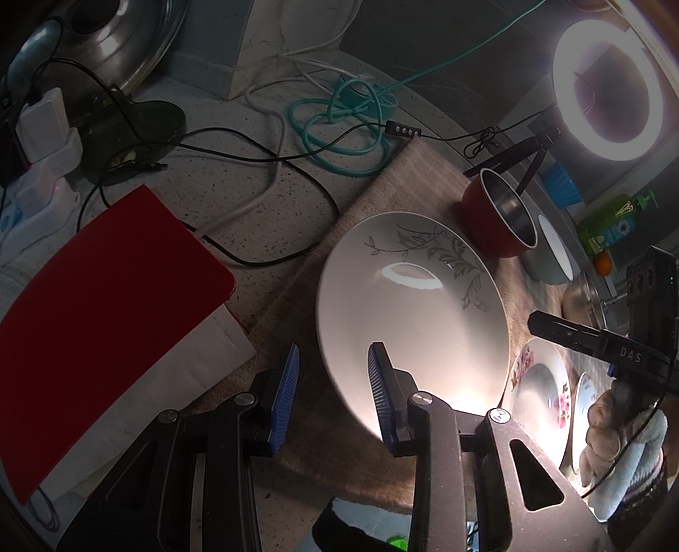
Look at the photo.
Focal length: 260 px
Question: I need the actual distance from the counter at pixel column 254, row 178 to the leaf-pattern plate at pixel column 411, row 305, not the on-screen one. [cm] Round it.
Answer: 18

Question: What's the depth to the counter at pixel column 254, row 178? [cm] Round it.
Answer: 23

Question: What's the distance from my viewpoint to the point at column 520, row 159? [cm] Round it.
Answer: 35

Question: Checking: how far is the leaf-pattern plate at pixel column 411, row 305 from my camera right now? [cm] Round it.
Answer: 20

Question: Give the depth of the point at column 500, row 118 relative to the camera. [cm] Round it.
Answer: 35

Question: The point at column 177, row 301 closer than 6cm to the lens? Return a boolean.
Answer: False

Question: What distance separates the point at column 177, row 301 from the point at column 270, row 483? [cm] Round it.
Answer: 14

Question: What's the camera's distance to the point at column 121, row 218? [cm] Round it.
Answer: 12

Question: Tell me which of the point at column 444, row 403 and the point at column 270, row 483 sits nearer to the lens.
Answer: point at column 444, row 403

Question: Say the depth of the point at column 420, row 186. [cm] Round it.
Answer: 27

